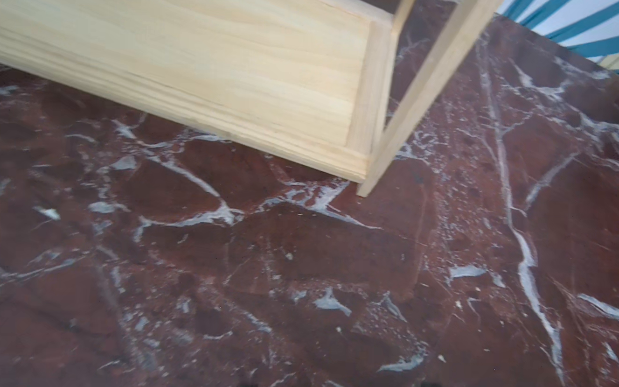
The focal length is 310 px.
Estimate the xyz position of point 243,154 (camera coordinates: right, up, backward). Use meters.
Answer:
(-0.049, 0.027, -0.248)

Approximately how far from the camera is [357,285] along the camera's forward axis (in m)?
0.216

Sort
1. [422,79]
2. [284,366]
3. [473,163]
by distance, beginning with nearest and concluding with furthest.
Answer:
[422,79], [284,366], [473,163]

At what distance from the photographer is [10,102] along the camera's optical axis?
0.767 feet

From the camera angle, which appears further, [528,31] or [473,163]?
[528,31]

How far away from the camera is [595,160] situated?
12.61 inches

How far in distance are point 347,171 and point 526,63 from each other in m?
0.305

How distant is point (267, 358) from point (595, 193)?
353 millimetres

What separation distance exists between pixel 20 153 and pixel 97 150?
42 mm

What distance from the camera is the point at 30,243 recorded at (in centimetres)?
19.6

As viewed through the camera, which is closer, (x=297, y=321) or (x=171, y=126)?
(x=297, y=321)

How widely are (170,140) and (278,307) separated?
0.451ft

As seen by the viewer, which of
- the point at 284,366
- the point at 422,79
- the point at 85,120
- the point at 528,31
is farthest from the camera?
the point at 528,31

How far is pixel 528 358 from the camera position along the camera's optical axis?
0.213 metres

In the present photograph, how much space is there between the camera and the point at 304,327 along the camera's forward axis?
199mm

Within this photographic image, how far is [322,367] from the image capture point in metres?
0.190

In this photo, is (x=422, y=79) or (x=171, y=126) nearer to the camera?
(x=422, y=79)

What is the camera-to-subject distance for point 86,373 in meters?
0.172

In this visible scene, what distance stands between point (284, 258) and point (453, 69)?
0.478 ft

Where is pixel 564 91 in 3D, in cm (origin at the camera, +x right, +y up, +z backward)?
(30.9, 11.4, -36.3)

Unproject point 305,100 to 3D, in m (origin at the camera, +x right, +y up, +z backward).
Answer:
(-0.002, 0.067, -0.254)

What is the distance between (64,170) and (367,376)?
23.2cm

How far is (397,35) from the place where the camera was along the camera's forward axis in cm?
30.9
